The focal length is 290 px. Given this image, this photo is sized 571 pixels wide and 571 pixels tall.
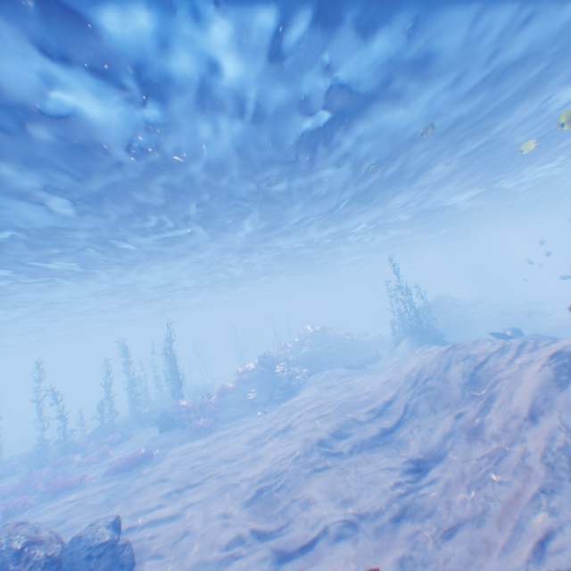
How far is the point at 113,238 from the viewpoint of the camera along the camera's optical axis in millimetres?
16719

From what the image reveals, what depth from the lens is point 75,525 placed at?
10.8 meters

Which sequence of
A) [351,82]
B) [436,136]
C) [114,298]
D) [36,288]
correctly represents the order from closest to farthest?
[351,82]
[436,136]
[36,288]
[114,298]

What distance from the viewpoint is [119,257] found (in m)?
19.8

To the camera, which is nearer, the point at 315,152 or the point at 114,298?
the point at 315,152

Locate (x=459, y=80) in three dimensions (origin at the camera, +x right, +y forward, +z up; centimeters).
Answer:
(659, 1078, 773)

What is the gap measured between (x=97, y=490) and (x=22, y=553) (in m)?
8.61

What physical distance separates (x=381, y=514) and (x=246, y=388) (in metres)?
17.9

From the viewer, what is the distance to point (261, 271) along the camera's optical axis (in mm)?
35750

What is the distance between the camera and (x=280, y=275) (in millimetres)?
41312

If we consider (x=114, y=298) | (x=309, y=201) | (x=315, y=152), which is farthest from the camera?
(x=114, y=298)

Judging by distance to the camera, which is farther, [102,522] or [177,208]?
[177,208]

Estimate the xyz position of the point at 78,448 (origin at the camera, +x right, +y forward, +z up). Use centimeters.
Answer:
(-1552, 2136, -1218)

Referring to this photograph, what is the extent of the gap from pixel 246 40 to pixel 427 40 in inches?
221

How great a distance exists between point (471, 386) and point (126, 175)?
47.8 feet

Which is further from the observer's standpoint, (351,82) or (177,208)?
(177,208)

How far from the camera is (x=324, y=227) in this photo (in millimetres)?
24469

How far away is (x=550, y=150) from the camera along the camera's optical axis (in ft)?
64.7

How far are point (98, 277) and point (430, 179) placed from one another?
2608 centimetres

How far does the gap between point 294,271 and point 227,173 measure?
94.2ft

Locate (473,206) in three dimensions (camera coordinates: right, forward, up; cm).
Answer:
(1948, 2961, 819)

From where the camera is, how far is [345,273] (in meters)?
56.7

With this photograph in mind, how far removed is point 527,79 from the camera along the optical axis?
38.4ft
